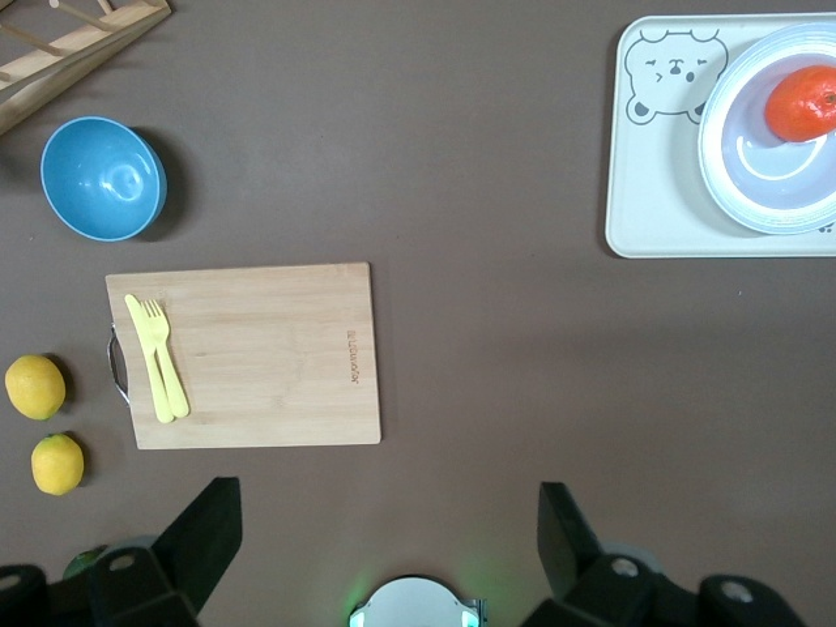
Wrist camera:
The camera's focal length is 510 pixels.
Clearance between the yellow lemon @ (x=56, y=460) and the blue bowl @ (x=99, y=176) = 28.0 centimetres
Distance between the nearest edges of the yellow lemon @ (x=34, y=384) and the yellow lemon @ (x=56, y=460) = 3.6 centimetres
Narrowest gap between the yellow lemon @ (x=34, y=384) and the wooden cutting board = 7.5 centimetres
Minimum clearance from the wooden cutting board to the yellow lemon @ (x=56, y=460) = 7.9 centimetres
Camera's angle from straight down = 12°
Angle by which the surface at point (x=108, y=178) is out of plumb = 71°
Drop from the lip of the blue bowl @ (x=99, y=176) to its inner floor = 4.0 centimetres
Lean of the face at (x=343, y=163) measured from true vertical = 90°
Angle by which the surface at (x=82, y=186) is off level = 42°
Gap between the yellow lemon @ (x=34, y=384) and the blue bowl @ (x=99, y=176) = 17.8 centimetres
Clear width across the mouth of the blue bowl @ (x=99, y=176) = 12.4 centimetres
